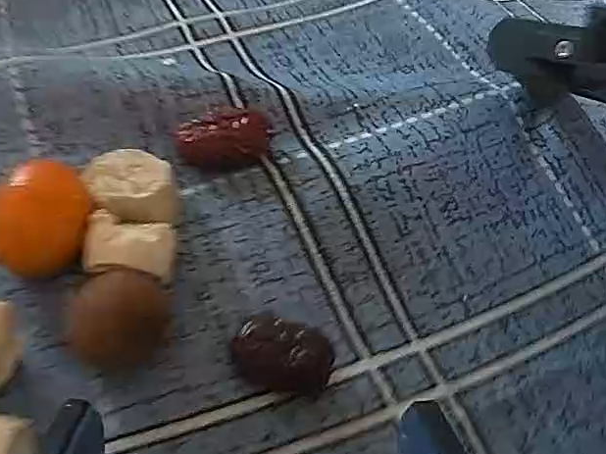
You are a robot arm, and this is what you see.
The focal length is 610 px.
Query: From the camera's viewpoint, would 'go right of the brown round fruit near [119, 318]' be a good hint for finding the date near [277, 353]?
Result: Yes
Query: Asked which side of the mandarin near [37, 216] the date is on, which answer would be the truth, left or right?
Result: Right
Query: Rejecting the object shown higher in the frame, which of the mandarin near [37, 216] or the brown round fruit near [119, 318] would be chosen?
Result: The brown round fruit
